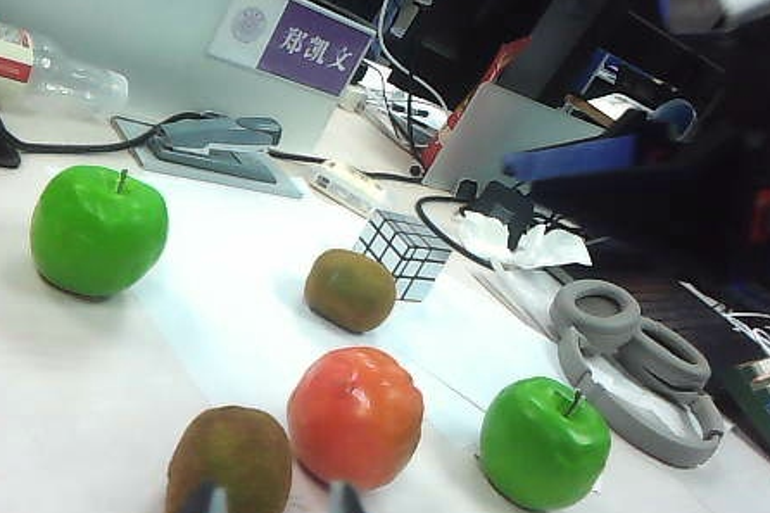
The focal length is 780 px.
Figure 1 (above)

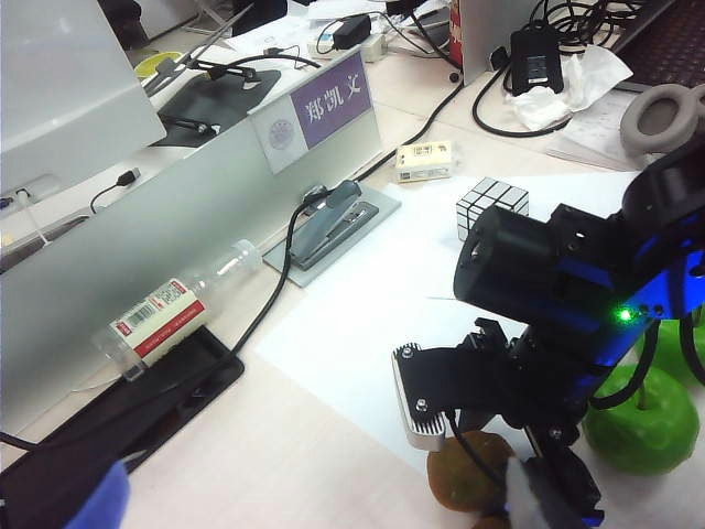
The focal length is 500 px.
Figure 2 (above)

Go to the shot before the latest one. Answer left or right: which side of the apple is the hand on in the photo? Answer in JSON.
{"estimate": "left"}

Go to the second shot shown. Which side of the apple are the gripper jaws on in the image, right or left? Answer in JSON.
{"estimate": "left"}

